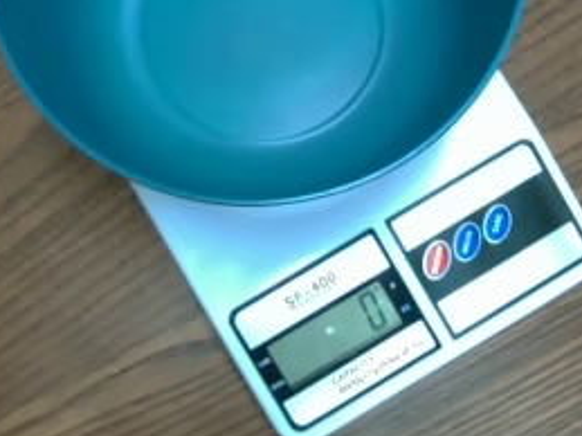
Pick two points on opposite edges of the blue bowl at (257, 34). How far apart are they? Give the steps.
Actual span ≈ 15.1 cm
Edge pixels: (1, 47), (506, 47)
Span in the image = 506 - 1 = 505 px
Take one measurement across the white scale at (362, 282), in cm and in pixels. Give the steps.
Actual span ≈ 15.1 cm
Edge pixels: (213, 321), (539, 135)
Span in the image = sqrt((539 - 213)^2 + (321 - 135)^2) = 375 px
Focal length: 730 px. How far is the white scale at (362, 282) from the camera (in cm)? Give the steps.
Depth = focal length * actual span / span in the image = 730 * 15.1 / 375 = 29.4 cm
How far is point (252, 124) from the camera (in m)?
0.279
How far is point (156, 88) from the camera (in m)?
0.277
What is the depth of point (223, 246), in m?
0.291
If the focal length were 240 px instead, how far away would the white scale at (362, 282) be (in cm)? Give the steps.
Depth = focal length * actual span / span in the image = 240 * 15.1 / 375 = 9.7 cm
